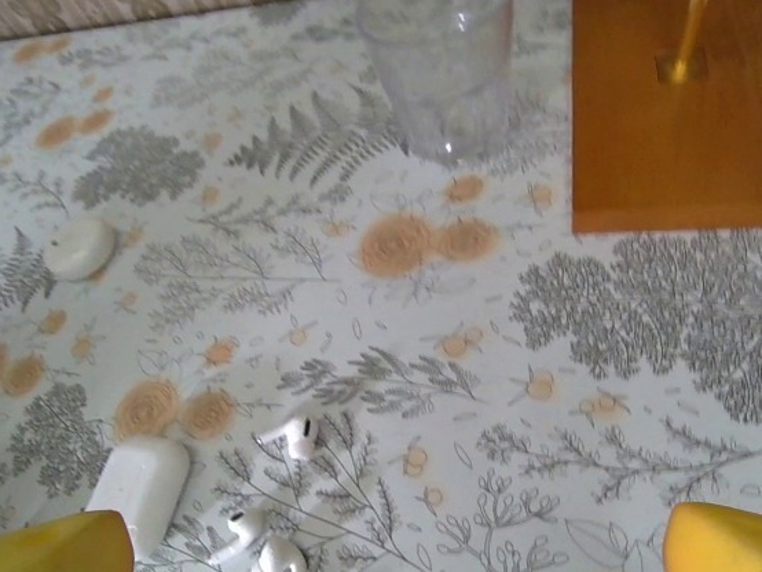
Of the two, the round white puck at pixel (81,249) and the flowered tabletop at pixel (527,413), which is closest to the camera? the flowered tabletop
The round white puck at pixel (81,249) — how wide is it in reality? 0.051 m
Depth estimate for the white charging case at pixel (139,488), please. 0.258 m
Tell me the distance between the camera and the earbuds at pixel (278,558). 0.235 m
